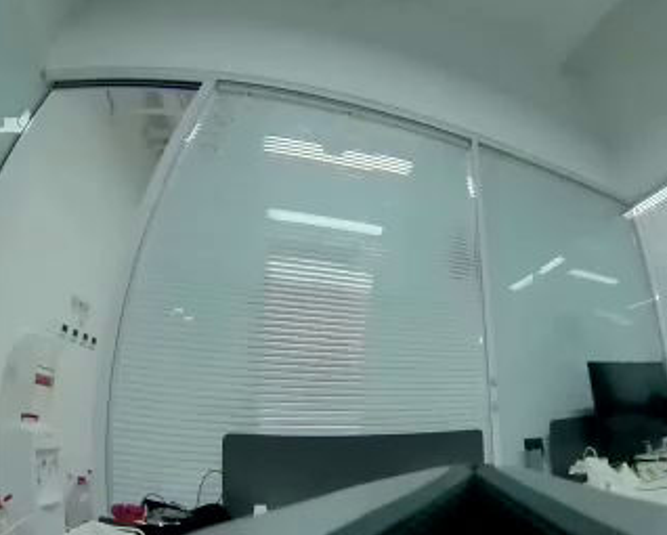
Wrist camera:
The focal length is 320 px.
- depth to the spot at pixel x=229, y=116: 1.35 m
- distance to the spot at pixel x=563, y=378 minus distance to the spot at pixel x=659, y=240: -0.24 m
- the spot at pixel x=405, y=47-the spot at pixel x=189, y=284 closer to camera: the spot at pixel x=189, y=284
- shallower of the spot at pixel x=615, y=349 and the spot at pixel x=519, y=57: the spot at pixel x=615, y=349
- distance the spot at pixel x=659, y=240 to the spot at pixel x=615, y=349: 0.86 m
